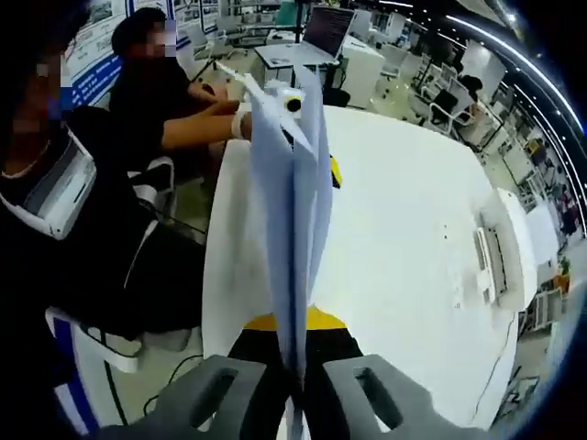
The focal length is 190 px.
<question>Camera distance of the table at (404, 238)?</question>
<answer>roughly 39.6 cm</answer>
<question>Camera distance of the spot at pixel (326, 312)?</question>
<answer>roughly 32.0 cm</answer>
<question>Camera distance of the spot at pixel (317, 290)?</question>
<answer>roughly 33.6 cm</answer>
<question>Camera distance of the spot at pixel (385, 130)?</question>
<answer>roughly 56.9 cm</answer>
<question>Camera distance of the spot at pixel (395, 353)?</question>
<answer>roughly 28.7 cm</answer>
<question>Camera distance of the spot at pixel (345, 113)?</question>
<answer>roughly 58.4 cm</answer>
